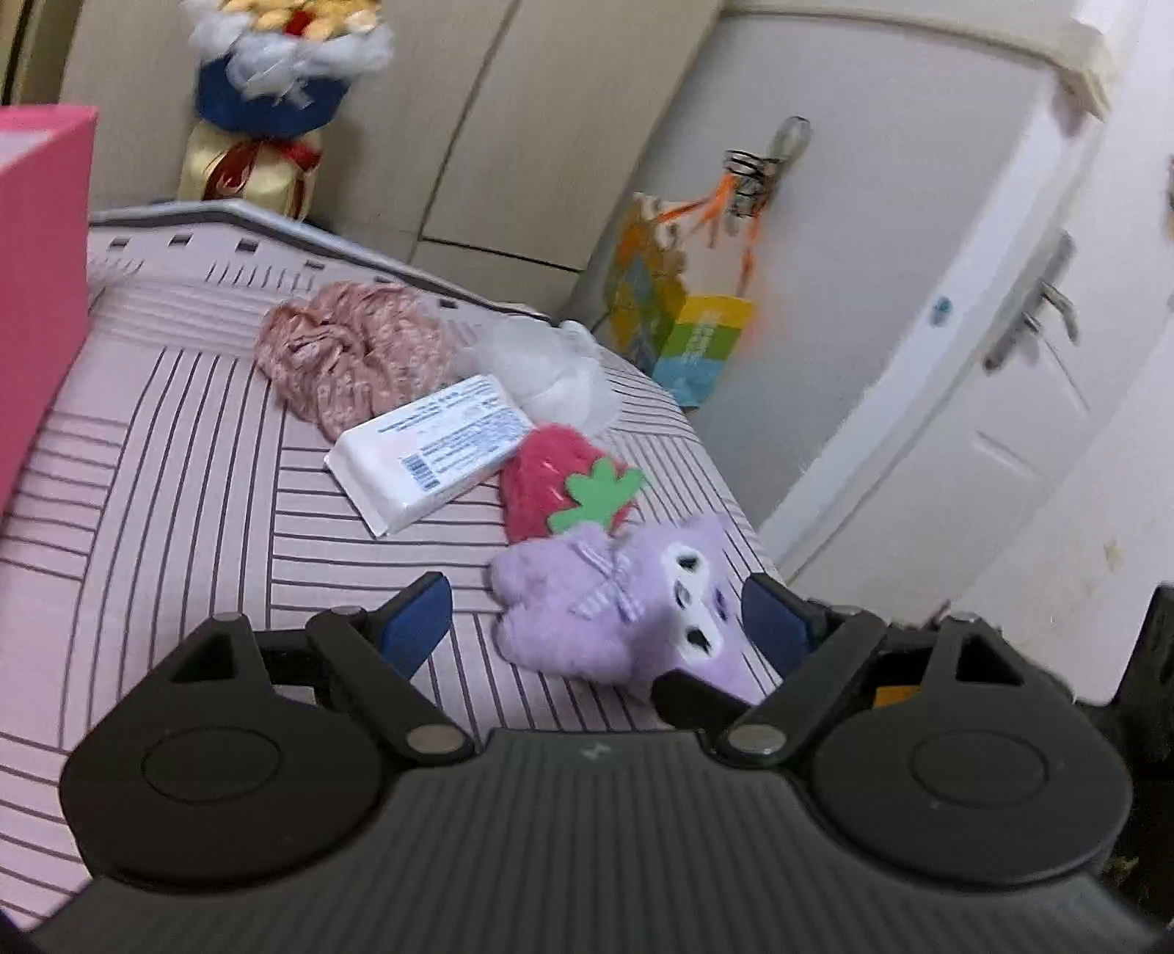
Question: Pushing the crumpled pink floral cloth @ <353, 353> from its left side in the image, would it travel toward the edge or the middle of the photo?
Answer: The middle

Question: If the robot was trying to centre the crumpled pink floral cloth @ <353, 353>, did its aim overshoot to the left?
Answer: No

